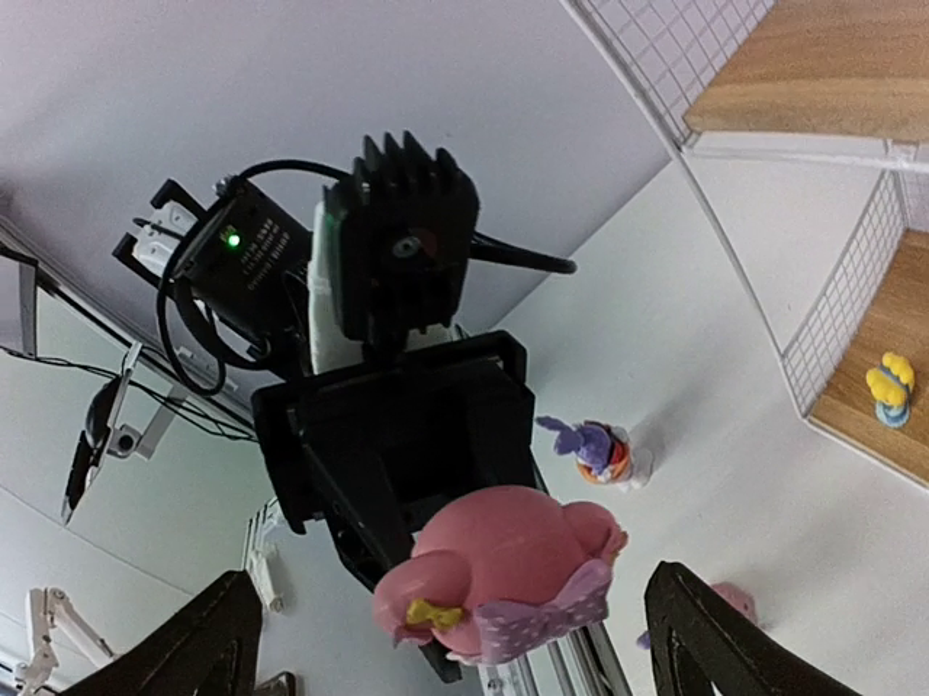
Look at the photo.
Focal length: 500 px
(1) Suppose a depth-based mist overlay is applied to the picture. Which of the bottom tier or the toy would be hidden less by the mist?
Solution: the toy
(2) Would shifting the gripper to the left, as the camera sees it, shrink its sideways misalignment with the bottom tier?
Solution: no
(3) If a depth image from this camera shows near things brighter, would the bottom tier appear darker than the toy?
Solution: yes
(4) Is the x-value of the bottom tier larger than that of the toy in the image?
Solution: yes
